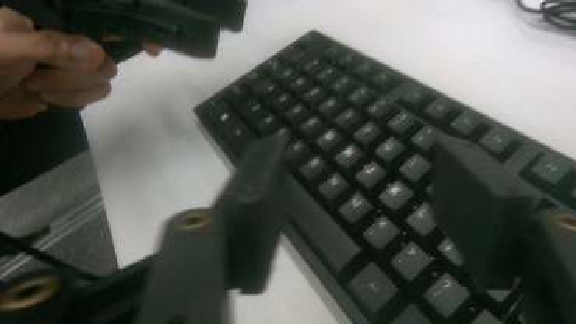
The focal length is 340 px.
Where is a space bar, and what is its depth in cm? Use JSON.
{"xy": [329, 240], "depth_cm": 16.5}
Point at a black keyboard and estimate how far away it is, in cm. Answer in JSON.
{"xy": [363, 119], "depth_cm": 21.2}
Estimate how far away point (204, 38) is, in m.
0.183
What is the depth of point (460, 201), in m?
0.083
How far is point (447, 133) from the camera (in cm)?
19.2
